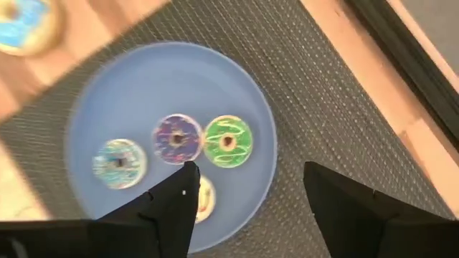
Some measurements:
Prompt: Would it be wrong to say the blue mini donut near (120, 160) is in the left half of the picture?
Response: No.

Prompt: Should a planner that only sees the left half of the picture be able to grasp the blue mini donut near (120, 160)?
Response: Yes.

